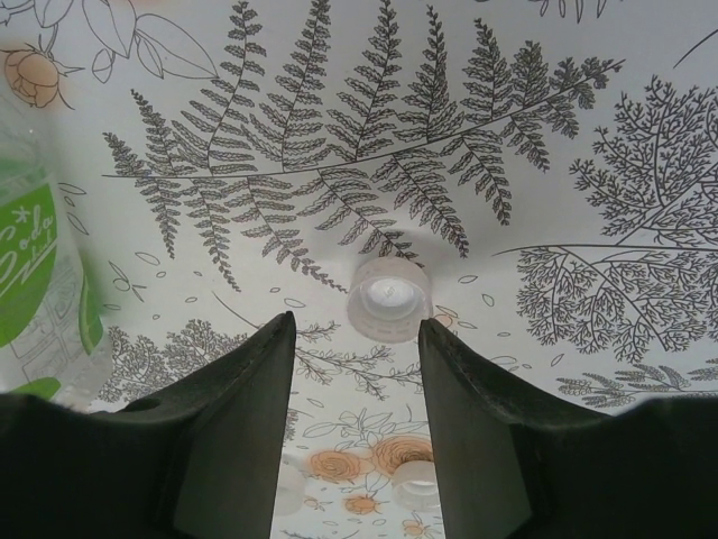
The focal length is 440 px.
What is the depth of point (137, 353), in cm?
20.4
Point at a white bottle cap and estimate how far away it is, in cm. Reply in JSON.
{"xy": [389, 294], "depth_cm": 15.9}
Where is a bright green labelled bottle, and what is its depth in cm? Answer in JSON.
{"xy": [56, 358], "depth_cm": 15.6}
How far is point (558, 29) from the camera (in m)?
0.114
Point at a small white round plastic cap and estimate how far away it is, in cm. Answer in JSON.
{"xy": [415, 485], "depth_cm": 22.6}
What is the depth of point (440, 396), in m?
0.107
